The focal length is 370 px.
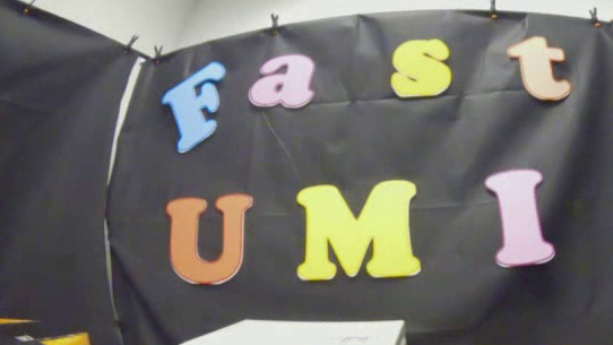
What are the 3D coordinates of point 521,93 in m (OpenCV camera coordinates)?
(0.623, -0.303, 0.938)

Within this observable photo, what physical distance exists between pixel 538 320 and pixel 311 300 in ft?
2.092

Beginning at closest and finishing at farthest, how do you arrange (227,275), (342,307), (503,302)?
(503,302), (342,307), (227,275)

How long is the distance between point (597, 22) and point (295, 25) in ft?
3.737

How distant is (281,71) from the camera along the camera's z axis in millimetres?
1222

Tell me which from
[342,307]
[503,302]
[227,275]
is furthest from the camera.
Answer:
[227,275]

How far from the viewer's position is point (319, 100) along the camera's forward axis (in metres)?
1.143

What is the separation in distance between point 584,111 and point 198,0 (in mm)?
2208

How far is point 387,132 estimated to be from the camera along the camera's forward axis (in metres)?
1.046

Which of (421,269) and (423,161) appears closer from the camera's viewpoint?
(421,269)

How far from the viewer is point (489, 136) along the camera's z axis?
36.53 inches

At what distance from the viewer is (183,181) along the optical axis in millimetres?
1185

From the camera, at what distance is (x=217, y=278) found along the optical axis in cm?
104.8

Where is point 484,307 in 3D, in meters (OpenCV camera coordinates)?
(0.439, 0.388, 0.772)

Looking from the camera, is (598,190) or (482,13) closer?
(598,190)

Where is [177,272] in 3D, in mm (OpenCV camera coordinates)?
(-443, 329, 1089)

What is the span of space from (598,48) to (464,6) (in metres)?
0.521

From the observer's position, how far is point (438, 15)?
3.678 feet

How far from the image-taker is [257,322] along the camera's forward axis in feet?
2.730

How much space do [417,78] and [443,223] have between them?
1.722 feet

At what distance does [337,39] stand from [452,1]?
46.4 centimetres

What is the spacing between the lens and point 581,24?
0.964 metres

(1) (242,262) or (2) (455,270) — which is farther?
(1) (242,262)
